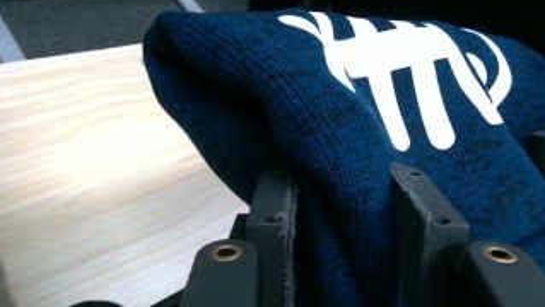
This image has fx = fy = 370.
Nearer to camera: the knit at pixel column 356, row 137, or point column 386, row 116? The knit at pixel column 356, row 137, by the look of it.
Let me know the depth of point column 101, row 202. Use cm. Point column 101, row 202 sits about 30.9 cm away.
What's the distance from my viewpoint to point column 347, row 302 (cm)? I'd say 8.5 cm.
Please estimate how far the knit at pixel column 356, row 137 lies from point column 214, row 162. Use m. Looks like 0.053 m.
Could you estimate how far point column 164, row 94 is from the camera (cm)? Maybe 11.8 cm.
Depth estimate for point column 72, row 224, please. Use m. About 0.292 m from the camera.
